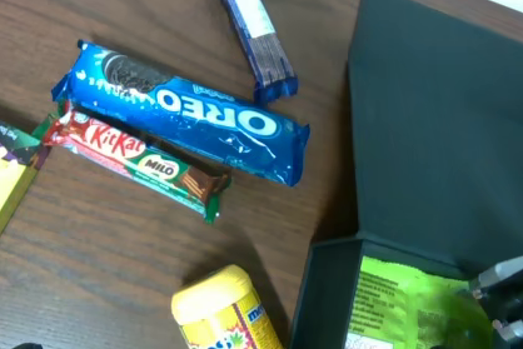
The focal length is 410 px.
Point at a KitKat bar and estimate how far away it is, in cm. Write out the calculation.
Pixel: (187, 180)
Edges: (55, 120), (219, 198)
Apparent span = sqrt((219 - 55)^2 + (198 - 120)^2) = 182 px
Physical span ≈ 12.7 cm
Depth = focal length * physical span / apparent span = 410 * 12.7 / 182 = 28.6 cm
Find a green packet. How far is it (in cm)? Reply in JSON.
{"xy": [418, 312], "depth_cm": 31.7}
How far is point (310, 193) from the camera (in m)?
0.331
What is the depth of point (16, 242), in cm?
28.7
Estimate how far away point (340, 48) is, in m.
0.350
